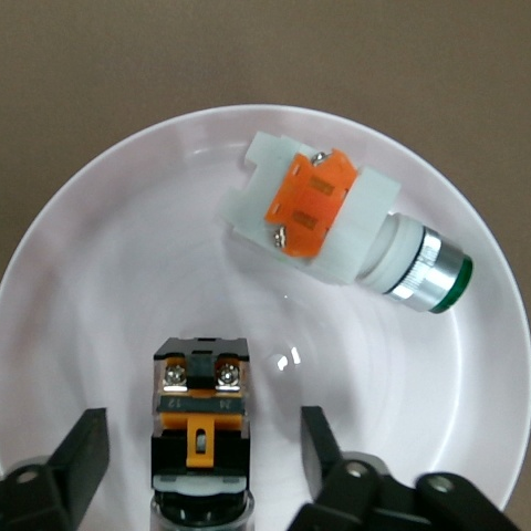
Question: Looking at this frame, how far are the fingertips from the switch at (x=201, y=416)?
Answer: 0.039 meters

